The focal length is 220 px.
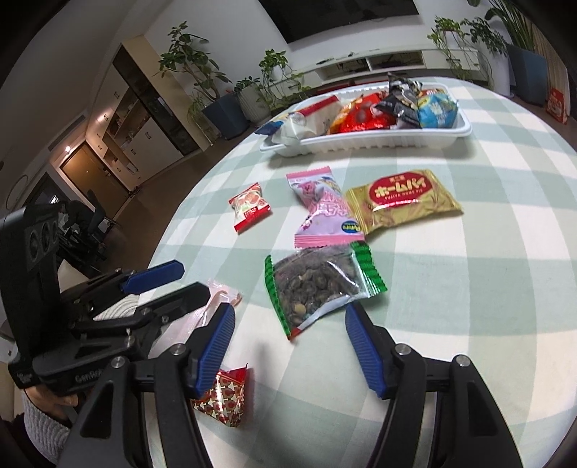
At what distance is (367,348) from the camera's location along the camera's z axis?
0.08 metres

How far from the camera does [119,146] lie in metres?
3.24

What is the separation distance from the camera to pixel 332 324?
0.454 ft

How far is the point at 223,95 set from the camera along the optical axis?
213.1cm

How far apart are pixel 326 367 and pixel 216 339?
0.08 metres

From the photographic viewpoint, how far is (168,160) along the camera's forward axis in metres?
3.24

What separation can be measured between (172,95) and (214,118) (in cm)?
89.5

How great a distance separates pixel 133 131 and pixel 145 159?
0.68m

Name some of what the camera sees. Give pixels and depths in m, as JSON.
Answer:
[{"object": "small red patterned packet", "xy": [225, 396], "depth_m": 0.110}, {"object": "pink packet", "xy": [224, 293], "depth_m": 0.194}]

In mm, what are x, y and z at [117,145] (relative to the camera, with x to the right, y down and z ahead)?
(-3697, -2176, 3215)

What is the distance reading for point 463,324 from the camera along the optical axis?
9.8cm

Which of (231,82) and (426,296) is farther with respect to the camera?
(231,82)

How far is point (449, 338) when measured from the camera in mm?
98

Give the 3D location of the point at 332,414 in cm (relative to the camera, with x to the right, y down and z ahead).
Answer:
(2.5, 10.1, 10.2)

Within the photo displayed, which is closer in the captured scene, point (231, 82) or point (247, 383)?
point (247, 383)

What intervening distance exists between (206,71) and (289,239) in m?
2.83

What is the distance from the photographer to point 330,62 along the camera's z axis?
1.52 metres

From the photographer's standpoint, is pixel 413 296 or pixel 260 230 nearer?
pixel 413 296
